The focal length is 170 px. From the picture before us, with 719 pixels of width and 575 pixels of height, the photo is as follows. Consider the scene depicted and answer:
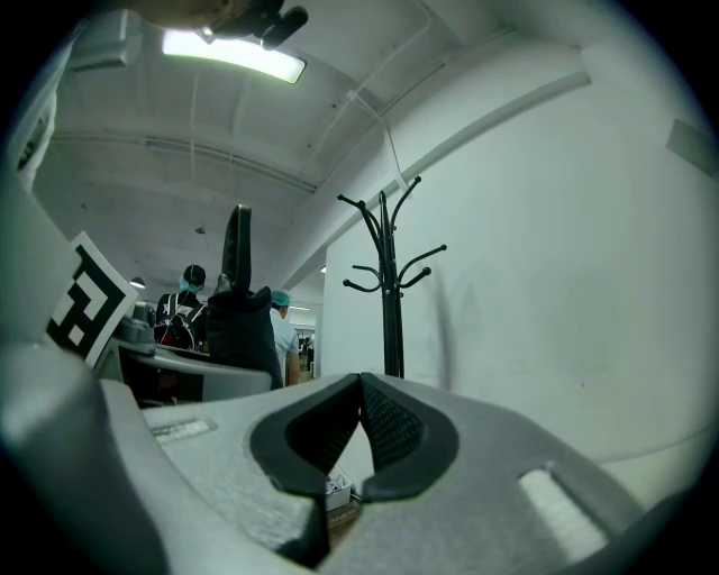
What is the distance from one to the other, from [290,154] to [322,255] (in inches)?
62.85

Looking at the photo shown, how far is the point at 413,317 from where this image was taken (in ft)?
2.574

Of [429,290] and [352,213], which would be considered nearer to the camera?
[429,290]

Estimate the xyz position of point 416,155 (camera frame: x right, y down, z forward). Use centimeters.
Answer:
(34.6, -81.9, 87.7)

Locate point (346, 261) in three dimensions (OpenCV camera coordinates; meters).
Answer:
(-0.119, -0.215, 1.411)

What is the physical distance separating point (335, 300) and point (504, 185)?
4.382ft

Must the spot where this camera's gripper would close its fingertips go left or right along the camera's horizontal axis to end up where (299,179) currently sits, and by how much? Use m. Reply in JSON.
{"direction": "left", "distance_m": 0.943}

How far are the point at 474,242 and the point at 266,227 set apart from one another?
4266 mm

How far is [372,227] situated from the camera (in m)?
0.433

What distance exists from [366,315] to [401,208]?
2.333ft

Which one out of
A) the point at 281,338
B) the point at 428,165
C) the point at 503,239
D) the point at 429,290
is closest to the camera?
the point at 503,239

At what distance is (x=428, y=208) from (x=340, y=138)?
5.948 feet

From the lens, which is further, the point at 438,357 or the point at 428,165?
the point at 428,165

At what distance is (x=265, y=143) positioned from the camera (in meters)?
1.709

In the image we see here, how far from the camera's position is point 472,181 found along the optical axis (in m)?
0.638

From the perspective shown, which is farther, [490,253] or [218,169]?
[218,169]

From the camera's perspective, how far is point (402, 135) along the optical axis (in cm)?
101.9

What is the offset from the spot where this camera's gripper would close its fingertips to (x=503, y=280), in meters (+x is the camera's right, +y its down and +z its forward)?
(0.517, -0.076, 0.394)

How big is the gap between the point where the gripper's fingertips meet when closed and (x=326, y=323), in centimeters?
142.9

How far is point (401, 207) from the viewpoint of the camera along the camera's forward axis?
3.278ft

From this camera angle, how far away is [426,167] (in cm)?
87.6

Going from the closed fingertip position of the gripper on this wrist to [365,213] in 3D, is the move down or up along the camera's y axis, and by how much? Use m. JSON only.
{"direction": "up", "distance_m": 0.236}

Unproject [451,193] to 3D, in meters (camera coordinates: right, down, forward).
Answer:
(0.451, -0.465, 0.729)

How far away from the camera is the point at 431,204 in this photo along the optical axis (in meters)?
0.813

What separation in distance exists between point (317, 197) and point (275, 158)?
0.843 m

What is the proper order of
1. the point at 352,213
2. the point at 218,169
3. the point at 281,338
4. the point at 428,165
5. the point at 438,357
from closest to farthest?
the point at 438,357 → the point at 428,165 → the point at 281,338 → the point at 352,213 → the point at 218,169

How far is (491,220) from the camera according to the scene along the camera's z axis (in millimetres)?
559
